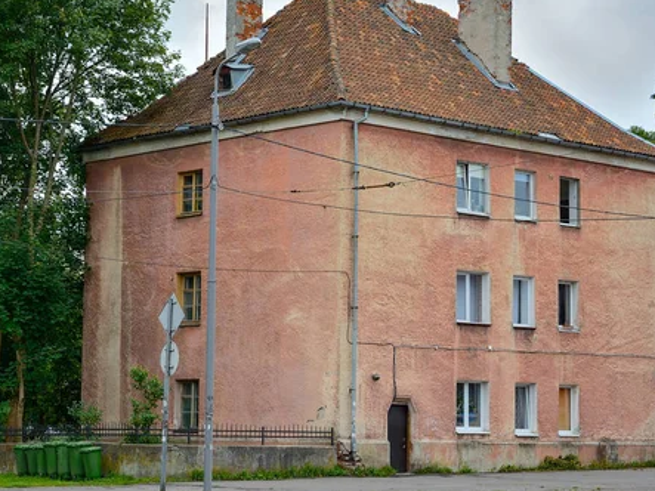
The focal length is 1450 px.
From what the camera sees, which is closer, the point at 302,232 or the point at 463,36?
the point at 302,232

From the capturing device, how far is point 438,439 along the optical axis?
38000 mm

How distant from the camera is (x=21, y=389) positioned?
41.6m

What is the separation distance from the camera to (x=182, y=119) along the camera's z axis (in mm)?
41387

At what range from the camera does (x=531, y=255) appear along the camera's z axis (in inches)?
1620

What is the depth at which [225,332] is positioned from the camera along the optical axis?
38.8m

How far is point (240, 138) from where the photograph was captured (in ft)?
128

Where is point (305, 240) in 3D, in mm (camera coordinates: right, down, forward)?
(-572, -133, 37309)

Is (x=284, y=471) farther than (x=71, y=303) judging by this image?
No

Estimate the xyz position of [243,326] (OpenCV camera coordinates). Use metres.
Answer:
(-2.23, 2.14, 38.36)

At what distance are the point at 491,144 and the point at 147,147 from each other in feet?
32.7

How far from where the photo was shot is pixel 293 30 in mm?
41609

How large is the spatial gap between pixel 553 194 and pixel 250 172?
923 centimetres

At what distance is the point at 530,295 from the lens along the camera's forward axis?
41.1 meters

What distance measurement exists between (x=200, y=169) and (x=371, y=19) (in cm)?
669

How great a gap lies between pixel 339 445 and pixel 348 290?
3.88m

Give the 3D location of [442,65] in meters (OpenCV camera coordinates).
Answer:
(3.34, -5.20, 41.96)

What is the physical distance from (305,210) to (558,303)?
885 centimetres

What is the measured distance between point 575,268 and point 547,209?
2.05 m

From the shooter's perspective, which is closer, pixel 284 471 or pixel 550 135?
pixel 284 471

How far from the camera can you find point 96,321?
142ft
